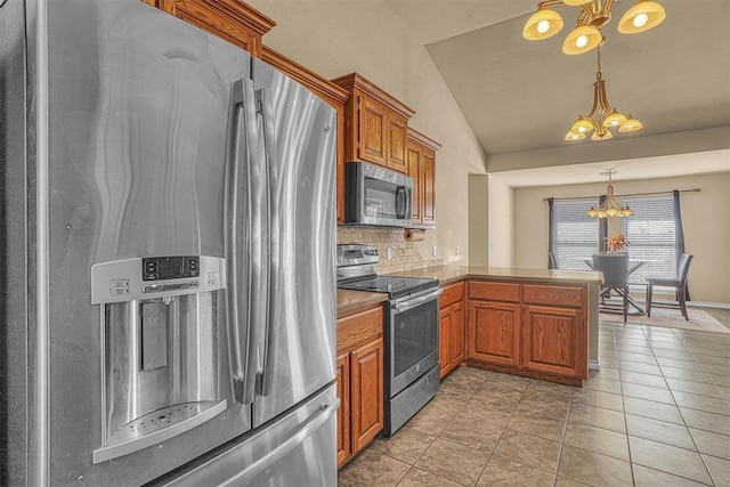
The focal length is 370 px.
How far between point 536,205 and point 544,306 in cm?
603

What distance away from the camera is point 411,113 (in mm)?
3219

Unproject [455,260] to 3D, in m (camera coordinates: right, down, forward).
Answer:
(1.28, 0.24, 5.23)

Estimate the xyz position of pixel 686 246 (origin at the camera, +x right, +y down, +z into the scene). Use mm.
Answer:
(6229, 66, 7207)

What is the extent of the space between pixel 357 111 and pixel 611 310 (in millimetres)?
5958

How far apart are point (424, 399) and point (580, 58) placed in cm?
431

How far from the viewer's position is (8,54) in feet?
2.57

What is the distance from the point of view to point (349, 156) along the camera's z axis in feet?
8.45

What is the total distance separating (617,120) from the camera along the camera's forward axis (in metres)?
3.28

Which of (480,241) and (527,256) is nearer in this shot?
(480,241)

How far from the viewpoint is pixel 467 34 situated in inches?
170

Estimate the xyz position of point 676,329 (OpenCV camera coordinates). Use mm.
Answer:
(4294, 1177, 5113)

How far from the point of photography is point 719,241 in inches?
274

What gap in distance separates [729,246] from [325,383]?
8.77 metres

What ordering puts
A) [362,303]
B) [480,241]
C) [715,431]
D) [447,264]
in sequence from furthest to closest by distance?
[480,241], [447,264], [715,431], [362,303]

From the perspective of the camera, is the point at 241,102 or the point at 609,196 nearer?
the point at 241,102

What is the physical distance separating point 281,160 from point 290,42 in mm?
1765

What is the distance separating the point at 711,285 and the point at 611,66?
529cm

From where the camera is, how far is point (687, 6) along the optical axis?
11.9 feet

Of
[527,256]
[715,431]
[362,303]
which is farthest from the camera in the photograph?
[527,256]

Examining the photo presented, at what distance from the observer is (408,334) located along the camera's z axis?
8.13 feet

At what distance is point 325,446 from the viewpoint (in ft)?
4.76

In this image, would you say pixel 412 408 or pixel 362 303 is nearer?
pixel 362 303
